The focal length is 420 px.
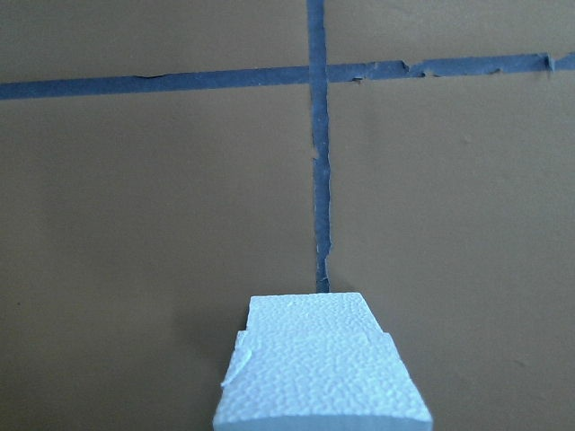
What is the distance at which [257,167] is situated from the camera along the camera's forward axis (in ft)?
0.78

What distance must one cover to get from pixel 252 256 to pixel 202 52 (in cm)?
12.0

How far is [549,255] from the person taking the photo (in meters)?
0.23

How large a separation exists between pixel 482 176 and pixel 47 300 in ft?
0.84

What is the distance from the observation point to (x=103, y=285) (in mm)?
240

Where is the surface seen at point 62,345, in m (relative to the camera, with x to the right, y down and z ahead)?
(-0.131, 0.074, 0.241)

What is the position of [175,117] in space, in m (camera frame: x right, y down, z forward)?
(-0.064, -0.058, 0.239)

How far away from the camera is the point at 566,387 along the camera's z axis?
0.23 meters

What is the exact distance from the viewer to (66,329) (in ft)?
0.79

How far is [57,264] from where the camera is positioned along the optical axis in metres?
0.24

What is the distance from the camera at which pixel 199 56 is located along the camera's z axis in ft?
0.78

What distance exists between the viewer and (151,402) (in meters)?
0.24

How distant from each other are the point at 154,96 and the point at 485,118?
186mm

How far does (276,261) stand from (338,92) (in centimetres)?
10.1

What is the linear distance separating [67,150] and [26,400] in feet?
0.49

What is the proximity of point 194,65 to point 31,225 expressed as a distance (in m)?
0.13

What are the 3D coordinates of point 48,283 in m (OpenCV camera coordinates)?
(-0.139, 0.038, 0.242)

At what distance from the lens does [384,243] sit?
0.763 feet
